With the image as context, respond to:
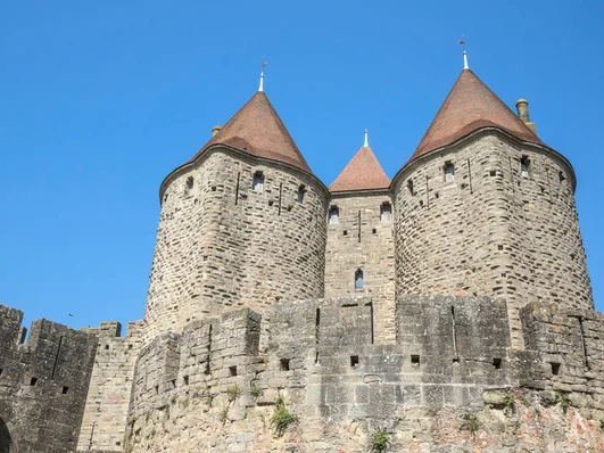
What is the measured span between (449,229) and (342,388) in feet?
34.6

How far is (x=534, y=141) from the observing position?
64.2 feet

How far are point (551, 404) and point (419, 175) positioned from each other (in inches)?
481

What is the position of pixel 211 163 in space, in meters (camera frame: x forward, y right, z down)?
(20.33, -2.56, -1.78)

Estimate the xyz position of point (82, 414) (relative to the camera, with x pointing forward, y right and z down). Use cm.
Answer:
(1787, -545, 467)

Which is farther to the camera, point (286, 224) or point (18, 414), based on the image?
point (286, 224)

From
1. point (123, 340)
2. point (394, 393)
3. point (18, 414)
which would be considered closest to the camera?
point (394, 393)

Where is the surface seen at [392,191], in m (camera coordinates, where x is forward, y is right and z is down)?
(21.94, 2.76, -1.05)

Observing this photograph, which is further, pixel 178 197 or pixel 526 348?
pixel 178 197

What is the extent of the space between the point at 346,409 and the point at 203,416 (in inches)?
77.1

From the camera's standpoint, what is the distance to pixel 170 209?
68.9ft

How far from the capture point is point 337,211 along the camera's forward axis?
74.2 ft

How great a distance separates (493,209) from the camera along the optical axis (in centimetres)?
1792

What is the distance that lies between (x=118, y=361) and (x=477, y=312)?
1249cm

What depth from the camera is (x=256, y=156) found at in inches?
815

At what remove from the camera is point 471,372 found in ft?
28.8

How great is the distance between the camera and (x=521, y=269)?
17203 millimetres

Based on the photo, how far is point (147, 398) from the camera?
1046 cm

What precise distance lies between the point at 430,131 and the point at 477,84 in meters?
2.45

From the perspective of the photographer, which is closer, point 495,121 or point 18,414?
point 18,414

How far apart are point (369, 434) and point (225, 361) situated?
2183 millimetres

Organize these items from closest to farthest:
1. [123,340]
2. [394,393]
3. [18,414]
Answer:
[394,393], [18,414], [123,340]

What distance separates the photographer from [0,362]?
52.5ft
